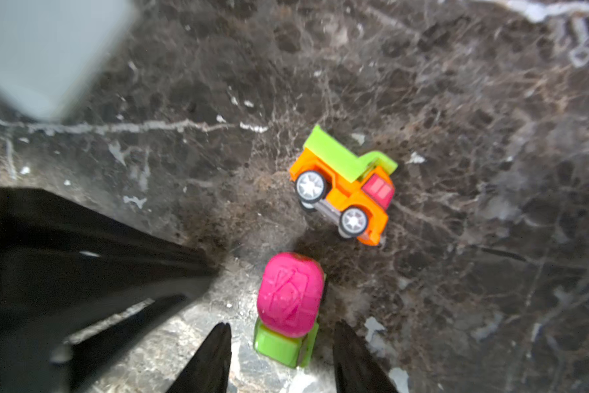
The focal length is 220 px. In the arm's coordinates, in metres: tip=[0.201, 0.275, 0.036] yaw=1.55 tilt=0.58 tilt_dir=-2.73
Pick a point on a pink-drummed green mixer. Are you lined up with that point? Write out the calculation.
Pink-drummed green mixer: at (289, 295)
Spot straight below the gripper: (279, 331)
Error right in the picture: about 0.007 m
Error up in the picture: about 0.016 m
Picture right, in the arm's axes = (cos(yaw), sin(yaw)) = (cos(1.55), sin(1.55)) = (0.021, 1.000)
Picture up, in the arm's axes = (-sin(yaw), cos(yaw)) = (-1.000, 0.021)
Move = error right * picture right + error up * picture up = 0.007 * (0.021, 1.000) + 0.016 * (-1.000, 0.021) = (-0.016, 0.007) m
New position = tip + move = (0.201, 0.275) + (-0.016, 0.007) = (0.185, 0.282) m
Distance to move = sqrt((-0.016)^2 + 0.007^2) = 0.017 m
Lined up (within 0.02 m)? 0.017 < 0.02, so yes
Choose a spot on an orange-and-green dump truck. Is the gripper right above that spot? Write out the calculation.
Orange-and-green dump truck: at (342, 186)
Spot straight below the gripper: (279, 331)
Error right in the picture: about 0.027 m
Error up in the picture: about 0.057 m
Picture right, in the arm's axes = (cos(yaw), sin(yaw)) = (cos(1.55), sin(1.55)) = (0.021, 1.000)
Picture up, in the arm's axes = (-sin(yaw), cos(yaw)) = (-1.000, 0.021)
Move = error right * picture right + error up * picture up = 0.027 * (0.021, 1.000) + 0.057 * (-1.000, 0.021) = (-0.056, 0.028) m
New position = tip + move = (0.201, 0.275) + (-0.056, 0.028) = (0.145, 0.303) m
Distance to move = sqrt((-0.056)^2 + 0.028^2) = 0.063 m
Lined up (within 0.02 m)? 0.063 >= 0.02, so no
